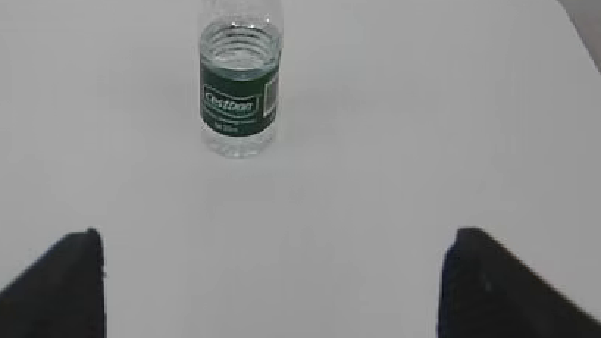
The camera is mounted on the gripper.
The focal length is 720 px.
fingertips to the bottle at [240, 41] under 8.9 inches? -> no
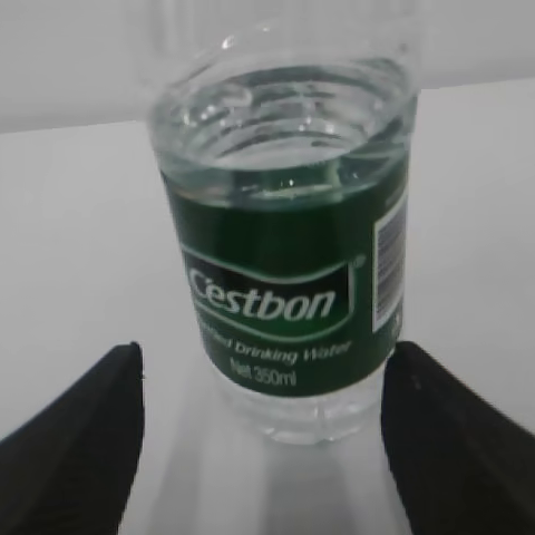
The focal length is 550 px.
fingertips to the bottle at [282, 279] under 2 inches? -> yes
